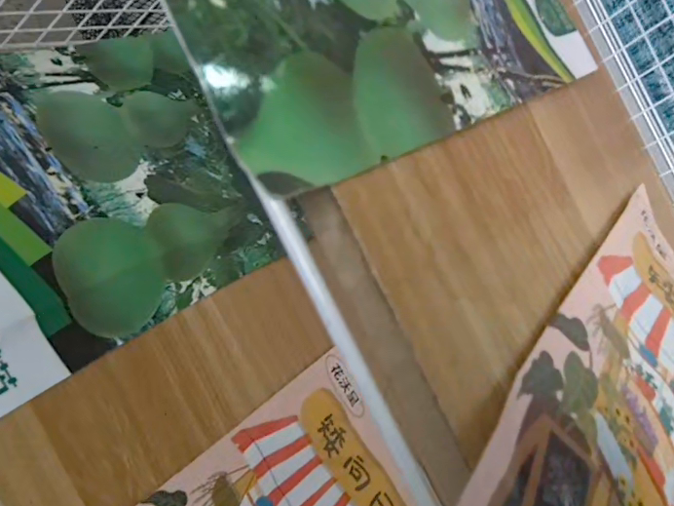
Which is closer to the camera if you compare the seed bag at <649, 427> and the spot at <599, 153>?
the seed bag at <649, 427>
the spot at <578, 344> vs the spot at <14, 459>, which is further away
the spot at <14, 459>
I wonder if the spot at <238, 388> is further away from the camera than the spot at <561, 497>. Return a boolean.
true
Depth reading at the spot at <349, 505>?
29.8cm
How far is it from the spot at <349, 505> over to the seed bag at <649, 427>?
16.6cm
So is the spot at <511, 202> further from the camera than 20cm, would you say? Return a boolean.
false
